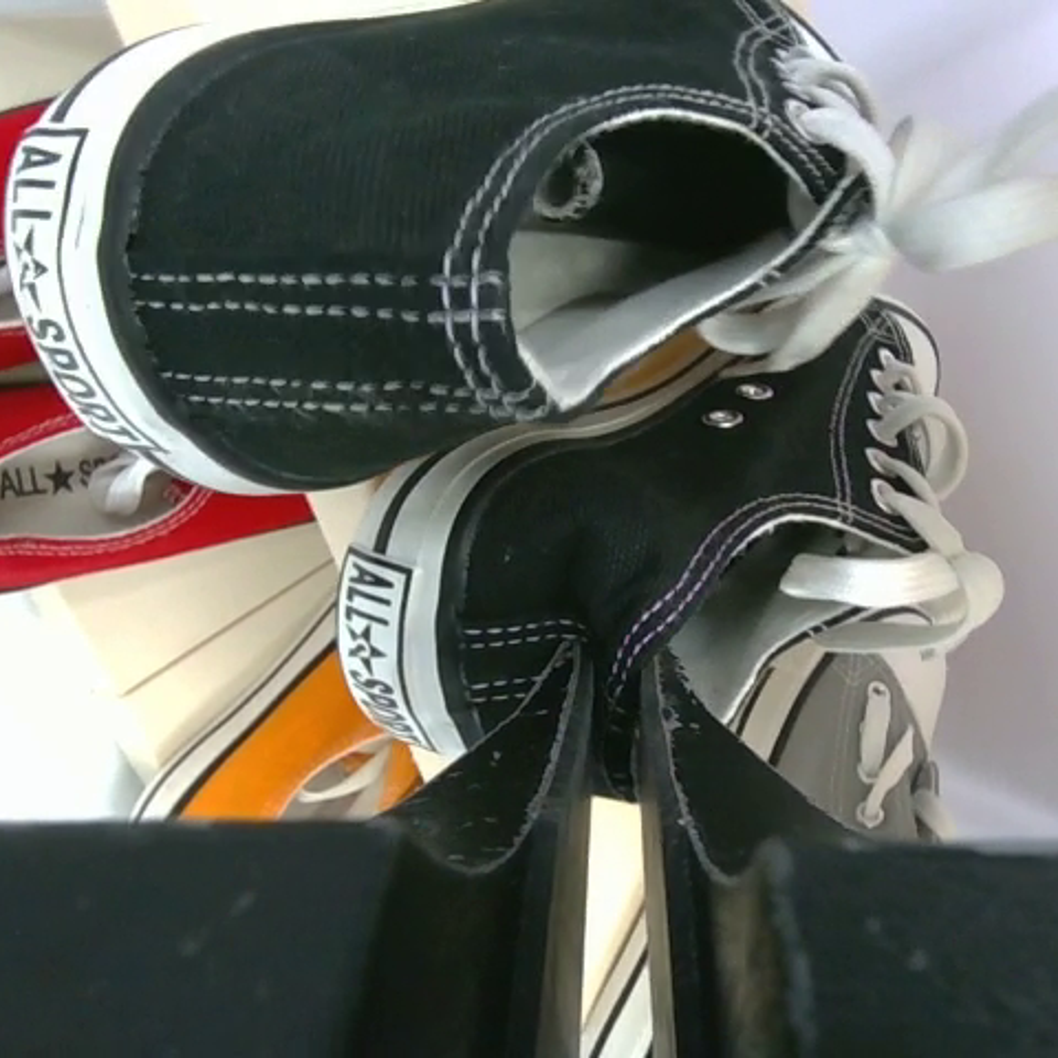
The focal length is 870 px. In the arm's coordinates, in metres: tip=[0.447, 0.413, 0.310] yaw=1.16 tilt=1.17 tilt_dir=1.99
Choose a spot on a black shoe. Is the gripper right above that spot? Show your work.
Black shoe: pixel (318, 252)
Where the gripper would land: (58, 558)
Error right in the picture ≈ -0.064 m, after correcting for the viewing angle (in raw pixels, the point is right of the landing spot)
Error up in the picture ≈ 0.056 m
Picture right, in the arm's axes = (cos(yaw), sin(yaw)) = (cos(1.16), sin(1.16)) = (0.399, 0.917)
Picture up, in the arm's axes = (-sin(yaw), cos(yaw)) = (-0.917, 0.399)
Move = error right · picture right + error up · picture up = -0.064 · (0.399, 0.917) + 0.056 · (-0.917, 0.399) = (-0.077, -0.036) m
New position = tip + move = (0.447, 0.413) + (-0.077, -0.036) = (0.370, 0.377) m
Length of the move = √((-0.077)² + (-0.036)²) = 0.085 m
Lined up (within 0.02 m)? 0.085 ≥ 0.02, so no
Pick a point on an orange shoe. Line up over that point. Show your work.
Orange shoe: pixel (294, 750)
Where the gripper would land: (58, 558)
Error right in the picture ≈ 0.088 m
Error up in the picture ≈ -0.088 m
Picture right, in the arm's axes = (cos(yaw), sin(yaw)) = (cos(1.16), sin(1.16)) = (0.399, 0.917)
Picture up, in the arm's axes = (-sin(yaw), cos(yaw)) = (-0.917, 0.399)
Move = error right · picture right + error up · picture up = 0.088 · (0.399, 0.917) + (-0.088) · (-0.917, 0.399) = (0.116, 0.046) m
New position = tip + move = (0.447, 0.413) + (0.116, 0.046) = (0.563, 0.459) m
Length of the move = √(0.116² + 0.046²) = 0.125 m
Lined up to begin with (within 0.02 m)? 0.125 ≥ 0.02, so no
